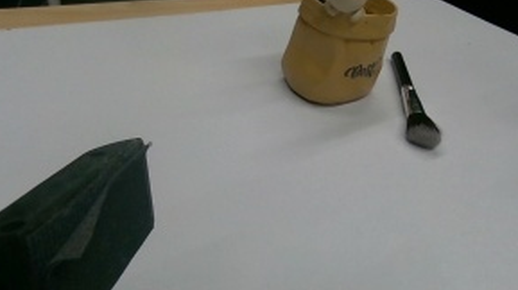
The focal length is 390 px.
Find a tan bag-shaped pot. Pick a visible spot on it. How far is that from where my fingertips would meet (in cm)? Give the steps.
Where the fingertips would meet: at (336, 160), depth ≈ 11.4 cm
Tan bag-shaped pot: at (332, 58), depth ≈ 29.2 cm
Forward = object depth - fingertip depth = 29.2 - 11.4 = 17.8 cm
Right of the fingertips ≈ 1.2 cm
Down from the fingertips ≈ -6.5 cm
Distance = √(forward² + right² + down²) = √(17.8² + 1.2² + (-6.5)²) = 19.0 cm
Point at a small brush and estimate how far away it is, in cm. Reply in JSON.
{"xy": [422, 131], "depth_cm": 29.1}
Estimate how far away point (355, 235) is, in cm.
21.8
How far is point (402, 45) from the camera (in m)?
0.456
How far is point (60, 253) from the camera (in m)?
0.055
